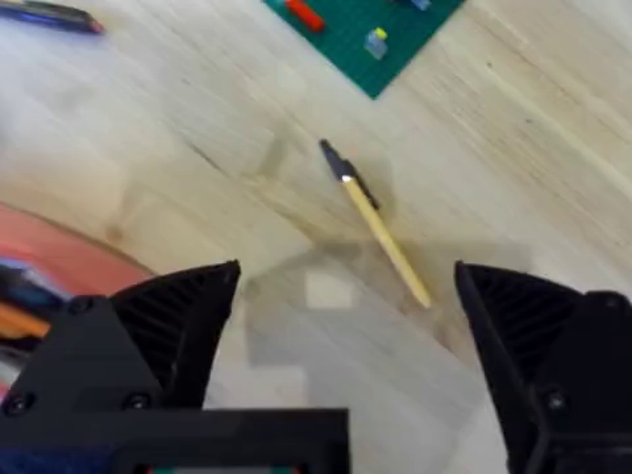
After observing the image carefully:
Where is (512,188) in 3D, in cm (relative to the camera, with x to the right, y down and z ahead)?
(15.1, -3.7, 36.3)

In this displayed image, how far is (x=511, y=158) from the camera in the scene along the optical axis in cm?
36.4

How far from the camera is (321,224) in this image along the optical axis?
14.15 inches

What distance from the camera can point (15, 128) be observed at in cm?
36.0

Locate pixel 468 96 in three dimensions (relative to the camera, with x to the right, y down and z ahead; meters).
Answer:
(0.118, -0.109, 0.365)

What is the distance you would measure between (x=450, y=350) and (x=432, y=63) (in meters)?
0.220

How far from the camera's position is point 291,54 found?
1.197ft

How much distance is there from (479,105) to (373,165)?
0.096 metres

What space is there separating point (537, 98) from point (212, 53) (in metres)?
0.252

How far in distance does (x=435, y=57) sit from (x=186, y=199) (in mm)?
218

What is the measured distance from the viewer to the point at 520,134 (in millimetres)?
364

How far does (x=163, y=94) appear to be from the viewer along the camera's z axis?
362 millimetres

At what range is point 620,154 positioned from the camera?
36.5 cm

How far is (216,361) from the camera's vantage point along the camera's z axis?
0.355 m

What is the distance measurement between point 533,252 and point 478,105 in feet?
0.395

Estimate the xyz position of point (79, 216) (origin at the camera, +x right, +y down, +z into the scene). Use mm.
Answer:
(-170, -15, 357)

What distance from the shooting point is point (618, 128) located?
366mm

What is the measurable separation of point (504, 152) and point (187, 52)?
0.827 feet
